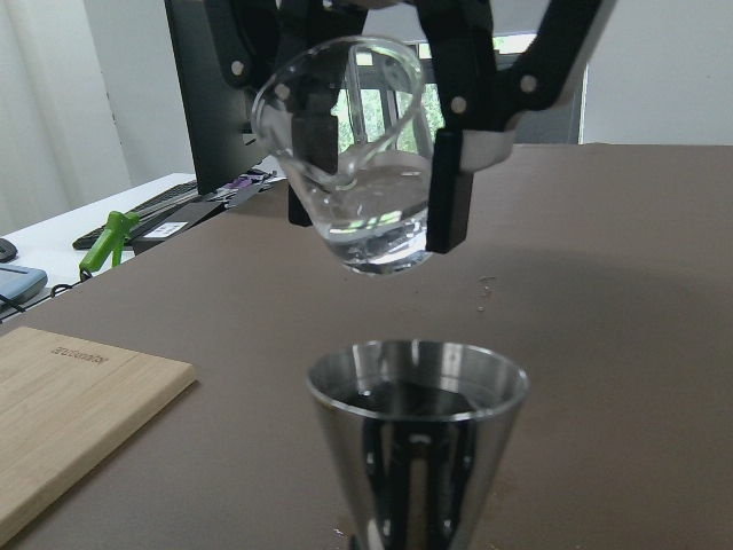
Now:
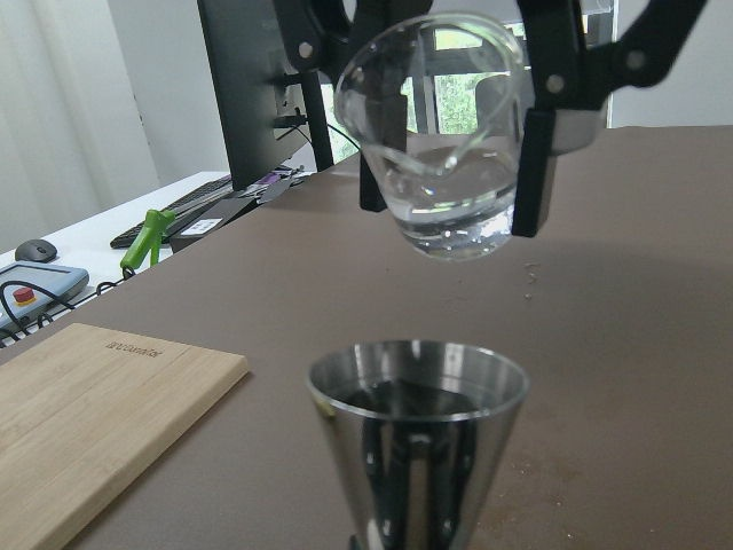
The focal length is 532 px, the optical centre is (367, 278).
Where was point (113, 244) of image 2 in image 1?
[76, 245]
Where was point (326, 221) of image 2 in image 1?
[290, 228]
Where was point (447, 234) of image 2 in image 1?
moved
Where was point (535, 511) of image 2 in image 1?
hidden
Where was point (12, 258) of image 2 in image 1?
out of view
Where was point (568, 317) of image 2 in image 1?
[518, 331]
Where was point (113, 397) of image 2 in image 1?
[53, 404]
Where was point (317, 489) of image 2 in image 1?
[253, 502]
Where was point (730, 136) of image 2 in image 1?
[689, 156]
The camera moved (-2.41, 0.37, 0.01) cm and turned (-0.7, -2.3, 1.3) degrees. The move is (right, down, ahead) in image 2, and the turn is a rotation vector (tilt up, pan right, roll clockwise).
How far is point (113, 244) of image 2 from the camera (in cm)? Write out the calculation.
Same point in image 1: (76, 245)
Lens distortion: small
Without the rotation = (76, 245) rotated by (0.7, 2.3, -1.3) degrees = (102, 245)
Shift in x = 102 - 113 = -11 px
Pixels from centre = 102 - 367 = -265 px
Depth = (focal length × move right - pixels from centre × move ahead) / shift = (532 × (-2.41) - (-265) × 0.01) / (-11) = (-1282.12 - (-2.65)) / (-11) = -1279.47 / (-11) = 116.3 cm
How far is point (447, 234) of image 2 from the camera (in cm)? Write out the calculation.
Same point in image 1: it moved, so can't triangulate
Estimated depth ≈ 16.3 cm
